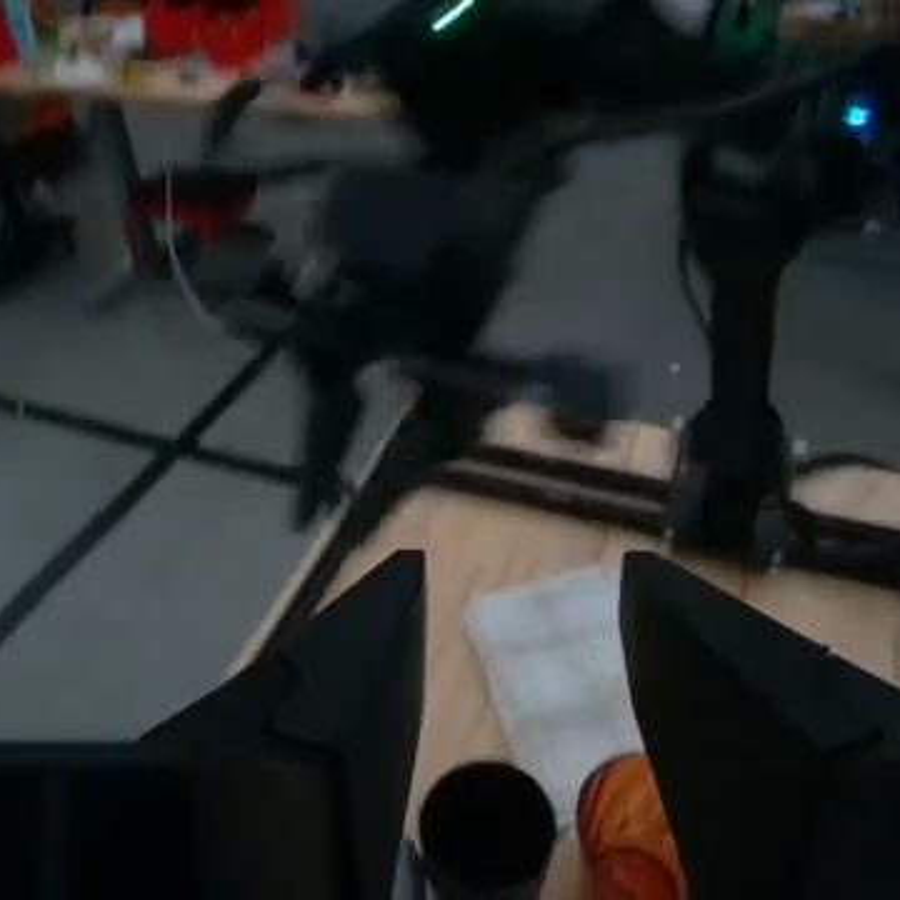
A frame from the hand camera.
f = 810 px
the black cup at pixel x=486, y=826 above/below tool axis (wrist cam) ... Down 12.7 in
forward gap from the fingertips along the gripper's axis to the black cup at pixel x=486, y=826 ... 11.3 in
